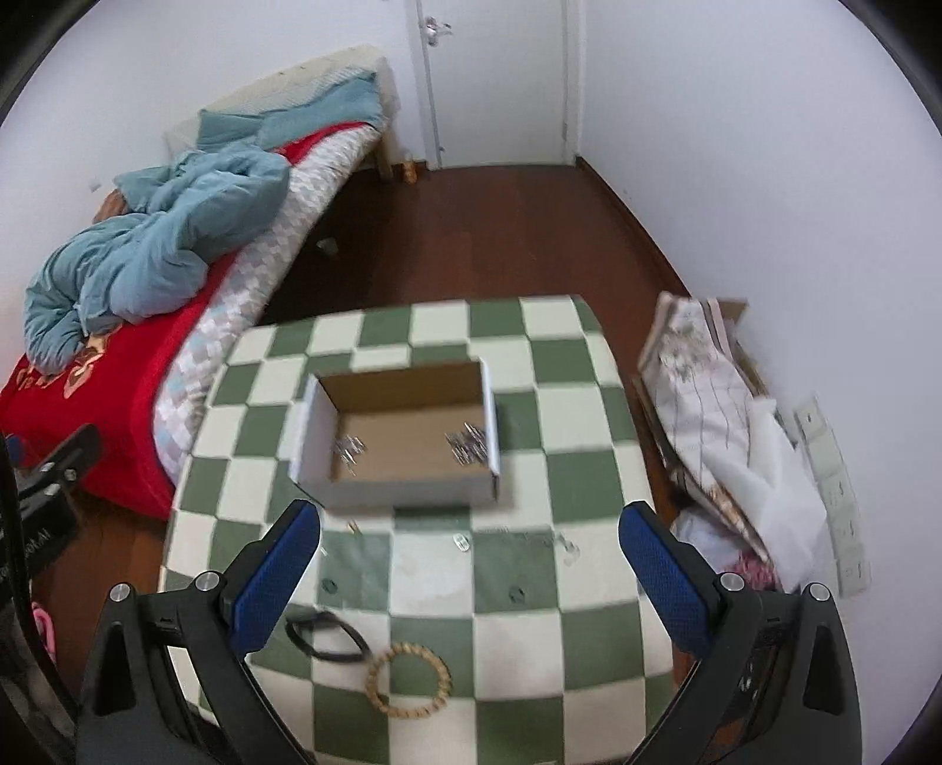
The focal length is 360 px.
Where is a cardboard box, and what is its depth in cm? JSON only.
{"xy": [404, 412], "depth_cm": 40.7}
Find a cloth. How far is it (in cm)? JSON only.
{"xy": [773, 489], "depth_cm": 44.4}
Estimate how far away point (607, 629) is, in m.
0.260
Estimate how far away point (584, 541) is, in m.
0.312
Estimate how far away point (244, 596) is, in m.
0.060
